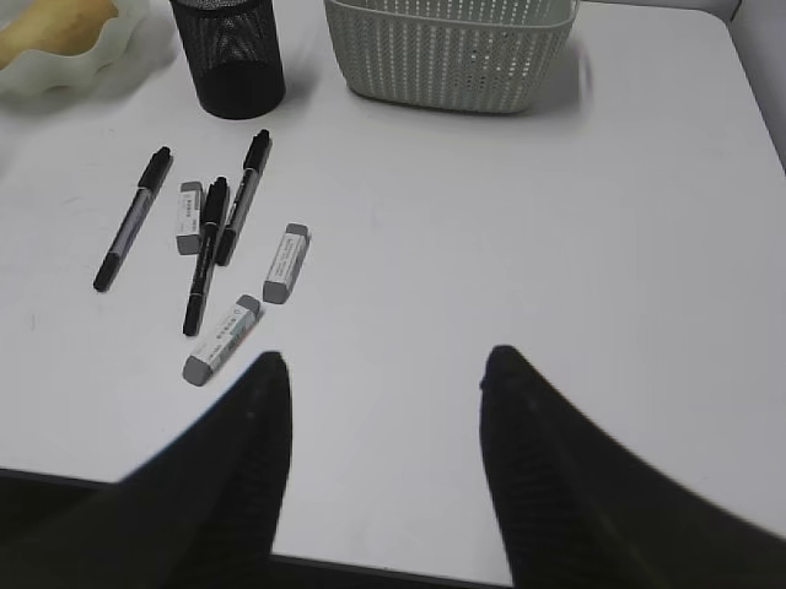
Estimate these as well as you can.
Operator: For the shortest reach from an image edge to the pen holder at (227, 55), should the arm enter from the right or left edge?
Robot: left
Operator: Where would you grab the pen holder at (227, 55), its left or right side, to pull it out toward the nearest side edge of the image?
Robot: left
